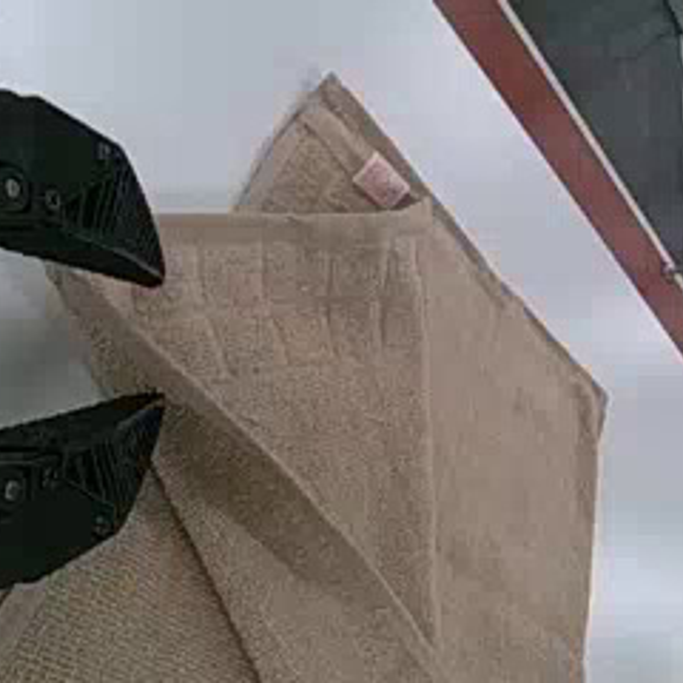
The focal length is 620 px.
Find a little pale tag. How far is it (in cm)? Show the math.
Position in the image: (379, 180)
Edges: (364, 166), (402, 204)
Span in the image = sqrt((402 - 364)^2 + (204 - 166)^2) = 54 px
Physical span ≈ 3.1 cm
Depth = focal length * physical span / span in the image = 620 * 3.1 / 54 = 35.6 cm
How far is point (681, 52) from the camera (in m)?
5.502
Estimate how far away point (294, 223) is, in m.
0.288
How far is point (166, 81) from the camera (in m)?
0.275
